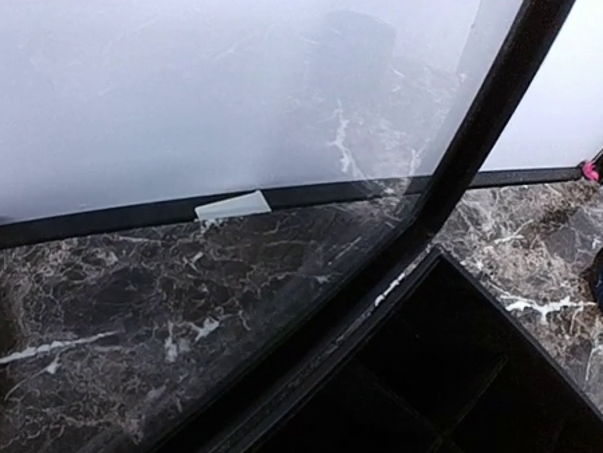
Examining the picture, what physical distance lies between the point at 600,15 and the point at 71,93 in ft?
1.505

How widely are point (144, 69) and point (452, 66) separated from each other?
23.7cm

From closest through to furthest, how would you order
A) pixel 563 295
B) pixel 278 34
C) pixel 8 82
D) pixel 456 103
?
pixel 8 82
pixel 278 34
pixel 456 103
pixel 563 295

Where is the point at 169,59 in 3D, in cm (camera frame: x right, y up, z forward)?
(-7.7, 10.1, 25.6)

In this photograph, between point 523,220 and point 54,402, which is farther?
point 523,220

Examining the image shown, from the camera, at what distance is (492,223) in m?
0.447

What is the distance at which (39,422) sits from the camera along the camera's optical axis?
0.224 m

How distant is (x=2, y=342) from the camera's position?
24.4cm

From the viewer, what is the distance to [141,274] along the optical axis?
0.999 ft

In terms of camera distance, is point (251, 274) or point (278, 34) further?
point (251, 274)

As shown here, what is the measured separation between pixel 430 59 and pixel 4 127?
306 millimetres

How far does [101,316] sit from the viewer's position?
0.277 m

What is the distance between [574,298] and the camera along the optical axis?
42.3cm

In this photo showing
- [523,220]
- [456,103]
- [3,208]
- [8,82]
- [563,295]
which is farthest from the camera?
[523,220]

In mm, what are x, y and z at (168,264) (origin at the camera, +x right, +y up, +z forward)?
(-94, -27, 315)

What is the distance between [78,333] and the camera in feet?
0.871

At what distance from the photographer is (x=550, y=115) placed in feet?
1.551

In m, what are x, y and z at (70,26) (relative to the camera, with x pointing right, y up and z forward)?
(-0.121, 0.111, 0.211)

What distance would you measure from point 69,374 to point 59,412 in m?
0.025

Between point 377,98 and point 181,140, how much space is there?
0.153 metres

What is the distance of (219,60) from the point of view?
0.271 metres
